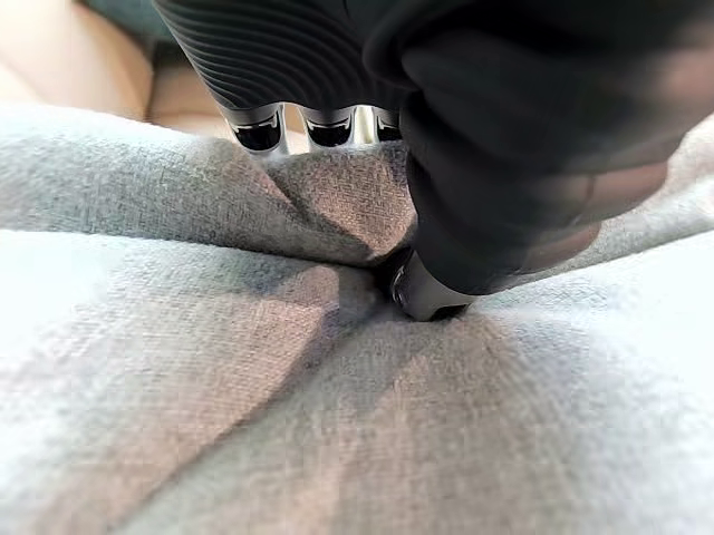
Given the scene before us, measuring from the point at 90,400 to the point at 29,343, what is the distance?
0.020m

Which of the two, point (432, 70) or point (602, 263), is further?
point (602, 263)

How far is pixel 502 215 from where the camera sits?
0.204ft

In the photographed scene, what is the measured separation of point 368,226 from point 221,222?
0.035 metres

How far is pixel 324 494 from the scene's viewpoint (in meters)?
0.067

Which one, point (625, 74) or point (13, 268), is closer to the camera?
point (625, 74)

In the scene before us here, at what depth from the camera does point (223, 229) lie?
0.264ft

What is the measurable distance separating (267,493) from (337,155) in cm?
7.7

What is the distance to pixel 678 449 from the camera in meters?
0.065

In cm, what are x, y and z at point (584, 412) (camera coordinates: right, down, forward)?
(4.5, 2.6, 7.2)

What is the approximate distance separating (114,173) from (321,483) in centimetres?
7.7

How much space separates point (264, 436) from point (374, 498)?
1.02 inches

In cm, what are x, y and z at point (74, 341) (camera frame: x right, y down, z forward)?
(-6.5, 1.2, 7.8)

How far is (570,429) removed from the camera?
70 millimetres

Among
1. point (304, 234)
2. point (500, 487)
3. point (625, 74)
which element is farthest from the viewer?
point (304, 234)

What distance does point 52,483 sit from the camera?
6.1cm

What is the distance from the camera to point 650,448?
0.066 meters

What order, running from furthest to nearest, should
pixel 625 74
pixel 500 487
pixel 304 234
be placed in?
pixel 304 234 → pixel 500 487 → pixel 625 74

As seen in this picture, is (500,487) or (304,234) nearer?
(500,487)

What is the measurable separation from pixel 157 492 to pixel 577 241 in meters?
0.093

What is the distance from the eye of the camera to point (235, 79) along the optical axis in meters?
0.083

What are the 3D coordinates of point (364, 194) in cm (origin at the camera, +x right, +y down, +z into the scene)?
(0.0, -2.3, 8.8)

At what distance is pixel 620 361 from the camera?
0.257ft
